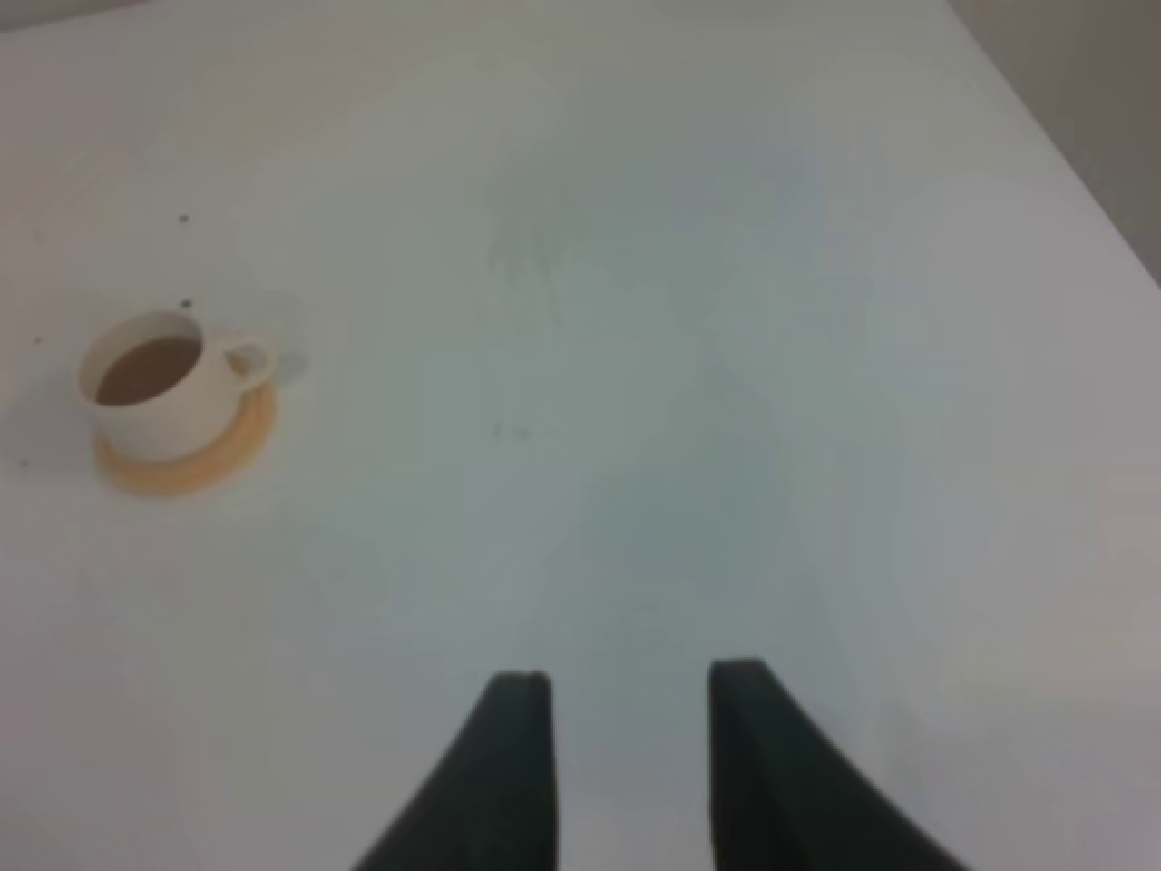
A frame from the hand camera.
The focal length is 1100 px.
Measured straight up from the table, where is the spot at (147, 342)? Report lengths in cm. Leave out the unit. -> 3.5
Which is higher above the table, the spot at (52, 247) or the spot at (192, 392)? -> spot at (192, 392)
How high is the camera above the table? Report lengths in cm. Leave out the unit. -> 36.8
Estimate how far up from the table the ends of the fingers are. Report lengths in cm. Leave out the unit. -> 25.5
